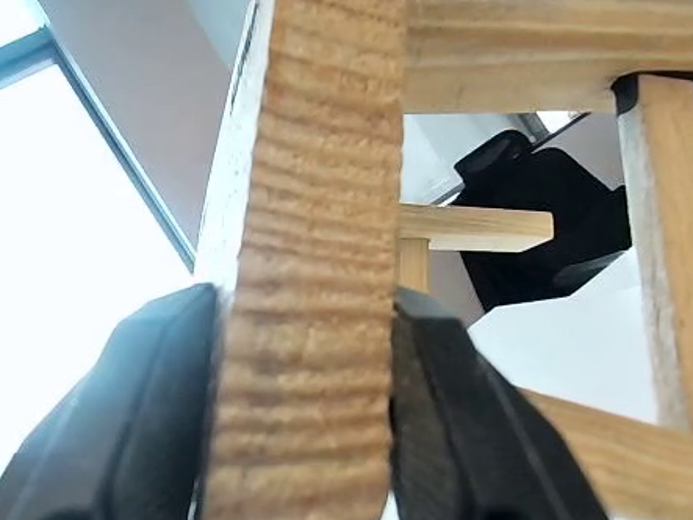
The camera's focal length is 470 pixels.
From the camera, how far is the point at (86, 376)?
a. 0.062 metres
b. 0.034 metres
a
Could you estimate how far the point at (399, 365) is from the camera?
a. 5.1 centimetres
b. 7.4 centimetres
b
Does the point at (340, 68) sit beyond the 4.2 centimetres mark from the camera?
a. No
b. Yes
b
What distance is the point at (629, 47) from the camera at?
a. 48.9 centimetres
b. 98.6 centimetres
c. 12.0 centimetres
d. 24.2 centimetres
c
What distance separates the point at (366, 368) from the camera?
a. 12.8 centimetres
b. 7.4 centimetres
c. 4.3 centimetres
b
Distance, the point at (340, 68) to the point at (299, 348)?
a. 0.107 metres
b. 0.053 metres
b
